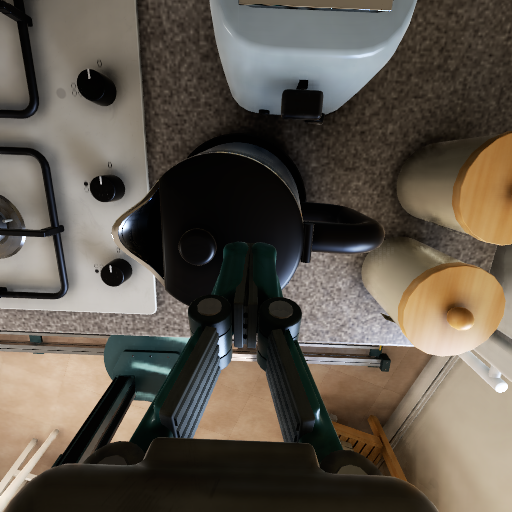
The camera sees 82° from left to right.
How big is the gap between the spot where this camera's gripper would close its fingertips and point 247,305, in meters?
0.031

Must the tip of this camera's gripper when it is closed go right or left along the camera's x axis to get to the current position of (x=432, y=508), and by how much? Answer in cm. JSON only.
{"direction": "right", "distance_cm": 3.1}

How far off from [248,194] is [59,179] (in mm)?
344

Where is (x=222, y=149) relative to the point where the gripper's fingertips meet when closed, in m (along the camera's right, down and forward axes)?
(-0.022, -0.091, 0.086)

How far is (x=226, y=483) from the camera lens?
47 millimetres

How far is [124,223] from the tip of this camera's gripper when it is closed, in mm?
126

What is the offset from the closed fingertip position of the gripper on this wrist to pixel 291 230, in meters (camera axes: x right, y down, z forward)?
(0.028, -0.029, 0.067)

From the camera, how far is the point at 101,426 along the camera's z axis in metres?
1.054

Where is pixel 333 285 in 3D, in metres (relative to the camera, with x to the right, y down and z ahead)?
(0.119, 0.045, 0.451)

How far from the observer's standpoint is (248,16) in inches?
7.87

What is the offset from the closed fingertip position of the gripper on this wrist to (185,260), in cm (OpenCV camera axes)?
(-4.2, -0.8, 5.2)

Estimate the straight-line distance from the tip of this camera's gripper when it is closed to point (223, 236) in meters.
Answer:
0.072

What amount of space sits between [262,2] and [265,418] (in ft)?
6.085

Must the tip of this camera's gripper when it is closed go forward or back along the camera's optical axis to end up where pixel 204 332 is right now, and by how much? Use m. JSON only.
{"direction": "back", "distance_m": 0.044}

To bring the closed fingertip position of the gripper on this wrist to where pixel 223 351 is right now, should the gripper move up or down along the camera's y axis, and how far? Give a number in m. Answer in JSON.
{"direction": "down", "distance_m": 0.023}

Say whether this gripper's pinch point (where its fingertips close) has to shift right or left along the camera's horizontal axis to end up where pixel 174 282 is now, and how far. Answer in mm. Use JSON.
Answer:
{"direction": "left", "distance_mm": 56}

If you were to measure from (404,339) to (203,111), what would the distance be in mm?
460

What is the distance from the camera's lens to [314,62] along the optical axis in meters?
0.214

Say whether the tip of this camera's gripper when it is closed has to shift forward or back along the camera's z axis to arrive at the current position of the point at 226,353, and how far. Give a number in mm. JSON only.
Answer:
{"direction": "back", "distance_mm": 30}

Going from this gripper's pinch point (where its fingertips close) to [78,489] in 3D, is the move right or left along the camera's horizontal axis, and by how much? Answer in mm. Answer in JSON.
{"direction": "left", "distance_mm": 24}
